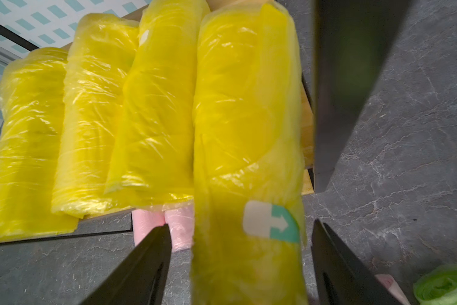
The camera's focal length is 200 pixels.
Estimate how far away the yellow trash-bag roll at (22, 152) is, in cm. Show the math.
Physical size ~ 12.2 cm
Edges: (16, 60), (28, 238)
Size in the image = sqrt((28 - 16)**2 + (238 - 60)**2) = 178 px
Distance = focal length * physical size / size in the image = 200 * 12.2 / 178 = 13.7 cm
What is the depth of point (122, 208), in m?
0.109
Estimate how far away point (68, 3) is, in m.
0.488
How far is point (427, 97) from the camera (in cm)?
27.0
